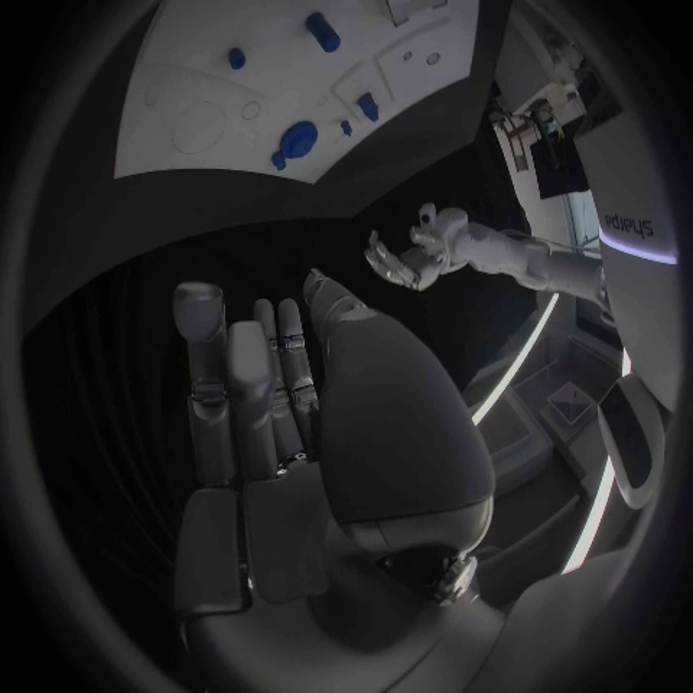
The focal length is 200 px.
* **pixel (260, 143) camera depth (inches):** 8.2
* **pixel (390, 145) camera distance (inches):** 14.7
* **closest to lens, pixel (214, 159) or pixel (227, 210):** pixel (214, 159)
